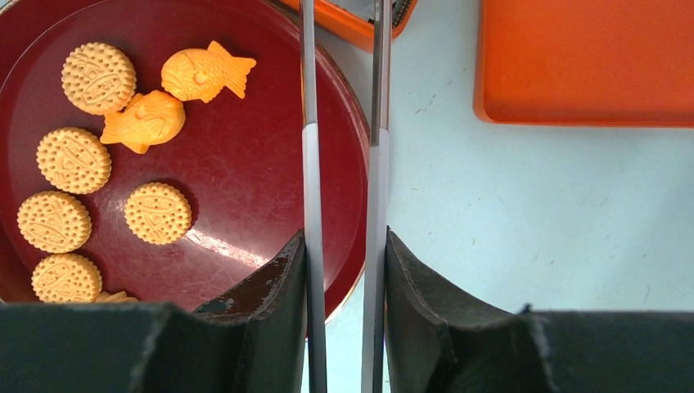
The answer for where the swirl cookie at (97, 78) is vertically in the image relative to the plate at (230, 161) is up.
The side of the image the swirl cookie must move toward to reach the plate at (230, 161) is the right.
